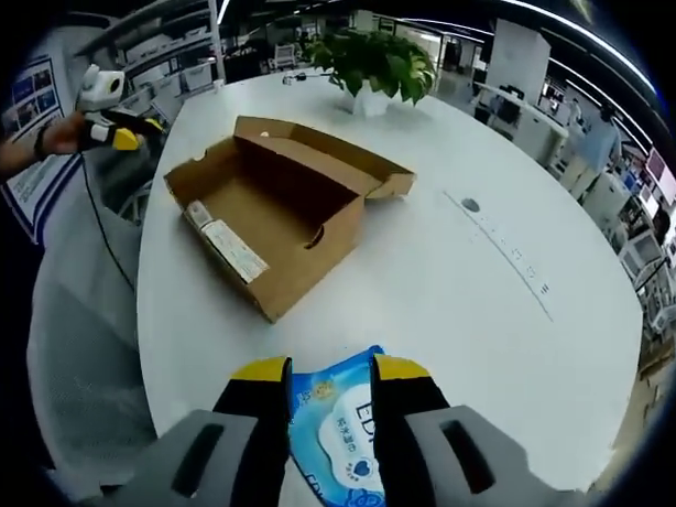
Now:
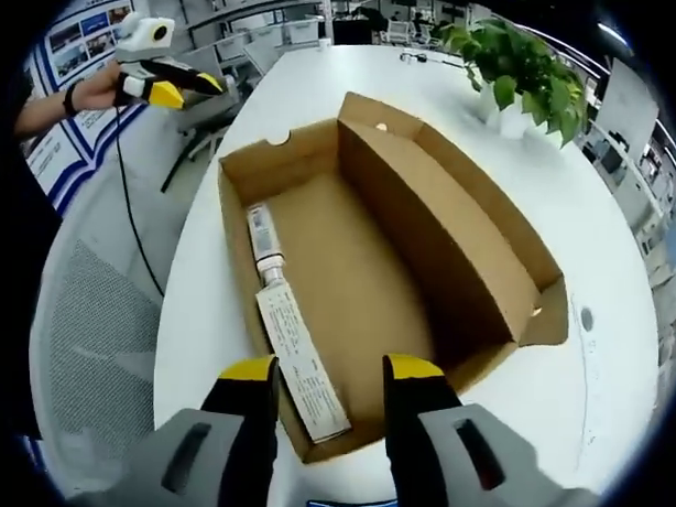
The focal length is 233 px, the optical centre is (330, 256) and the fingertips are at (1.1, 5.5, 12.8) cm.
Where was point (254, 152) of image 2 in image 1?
[186, 167]
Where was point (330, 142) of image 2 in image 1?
[233, 151]
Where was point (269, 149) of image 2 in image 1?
[194, 164]
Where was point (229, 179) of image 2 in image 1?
[172, 189]
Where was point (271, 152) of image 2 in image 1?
[196, 166]
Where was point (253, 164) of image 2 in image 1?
[186, 176]
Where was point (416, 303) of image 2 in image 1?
[306, 226]
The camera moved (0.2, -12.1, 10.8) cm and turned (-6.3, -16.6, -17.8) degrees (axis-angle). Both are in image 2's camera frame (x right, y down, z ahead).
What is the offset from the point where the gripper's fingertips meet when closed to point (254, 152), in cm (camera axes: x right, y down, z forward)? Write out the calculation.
Same point in image 1: (186, 167)
Lens distortion: too large to triangulate
Estimated depth ~ 23.9 cm
Right of the camera ~ -8.7 cm
Down from the camera ~ -12.0 cm
Offset = (right, down, depth) - fingertips = (-8.7, -12.0, 23.9) - (1.1, 5.5, 12.8) = (-9.8, -17.5, 11.1) cm
Between the fingers? no
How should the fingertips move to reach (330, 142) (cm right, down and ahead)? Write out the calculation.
Same point in image 1: (233, 151)
Lens distortion: too large to triangulate
Estimated depth ~ 26.4 cm
Right of the camera ~ 0.1 cm
Down from the camera ~ -14.1 cm
Offset = (right, down, depth) - fingertips = (0.1, -14.1, 26.4) - (1.1, 5.5, 12.8) = (-1.0, -19.6, 13.6) cm
Between the fingers? no
